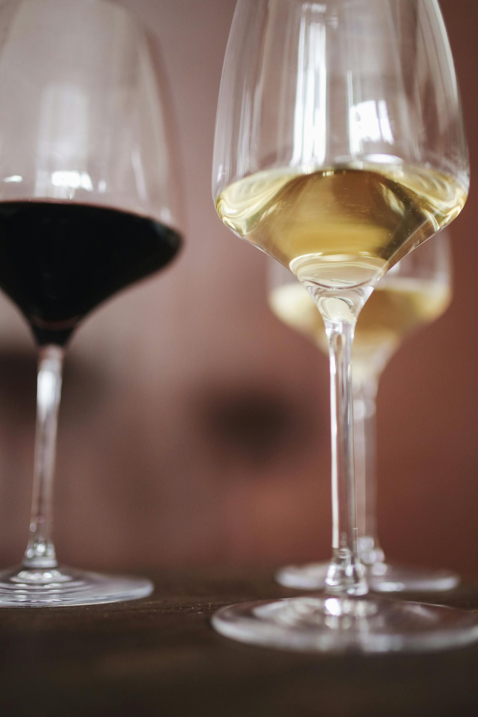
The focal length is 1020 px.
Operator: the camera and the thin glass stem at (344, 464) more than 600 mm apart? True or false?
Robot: False
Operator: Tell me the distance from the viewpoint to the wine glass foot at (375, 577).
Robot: Maybe 470 mm.
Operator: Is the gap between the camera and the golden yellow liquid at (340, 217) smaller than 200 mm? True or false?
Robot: False
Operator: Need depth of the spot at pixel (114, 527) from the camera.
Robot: Its depth is about 563 mm.
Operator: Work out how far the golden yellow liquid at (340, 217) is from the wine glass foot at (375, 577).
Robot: Best guess: 203 mm.
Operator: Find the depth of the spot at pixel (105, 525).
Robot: 561 mm.
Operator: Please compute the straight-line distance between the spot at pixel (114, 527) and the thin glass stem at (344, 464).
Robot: Estimated: 252 mm.
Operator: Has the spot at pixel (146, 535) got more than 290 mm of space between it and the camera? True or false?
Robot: True
